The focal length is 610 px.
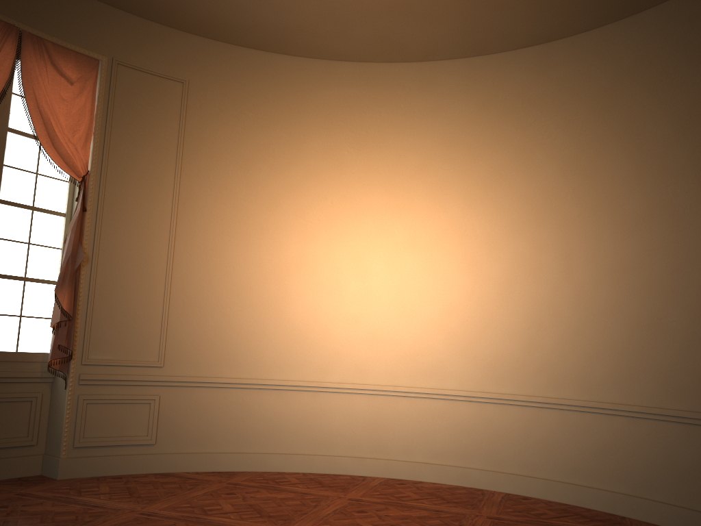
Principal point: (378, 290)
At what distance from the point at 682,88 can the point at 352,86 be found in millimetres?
3163

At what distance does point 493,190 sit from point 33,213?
13.8 feet

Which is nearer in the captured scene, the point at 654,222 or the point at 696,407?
the point at 696,407

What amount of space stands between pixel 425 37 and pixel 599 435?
13.2 ft

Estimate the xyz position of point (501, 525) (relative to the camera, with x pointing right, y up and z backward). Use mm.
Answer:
(894, -1707, -4418)

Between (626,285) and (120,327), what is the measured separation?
447 cm

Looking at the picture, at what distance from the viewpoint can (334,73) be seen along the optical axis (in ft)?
21.1

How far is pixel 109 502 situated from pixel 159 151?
319cm

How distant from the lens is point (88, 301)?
211 inches

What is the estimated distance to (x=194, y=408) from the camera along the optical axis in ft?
19.0

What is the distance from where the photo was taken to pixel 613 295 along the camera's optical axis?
17.0ft

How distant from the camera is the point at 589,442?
5183mm

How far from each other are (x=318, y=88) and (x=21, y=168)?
2.91m

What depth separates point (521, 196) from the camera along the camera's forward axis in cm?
582

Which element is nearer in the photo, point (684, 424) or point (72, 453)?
point (684, 424)

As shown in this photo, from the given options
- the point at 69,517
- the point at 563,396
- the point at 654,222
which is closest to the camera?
the point at 69,517

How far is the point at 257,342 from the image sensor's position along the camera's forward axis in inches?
238

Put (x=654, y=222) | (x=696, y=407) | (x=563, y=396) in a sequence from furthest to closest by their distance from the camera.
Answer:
(x=563, y=396), (x=654, y=222), (x=696, y=407)

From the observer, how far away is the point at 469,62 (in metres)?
6.21

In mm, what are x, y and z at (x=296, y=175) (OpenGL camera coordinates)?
(-845, 1191, -6270)

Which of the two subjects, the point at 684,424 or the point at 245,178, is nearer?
the point at 684,424

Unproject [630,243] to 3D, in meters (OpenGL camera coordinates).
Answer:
(2.13, 0.40, -5.12)

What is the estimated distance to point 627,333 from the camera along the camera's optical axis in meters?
5.05
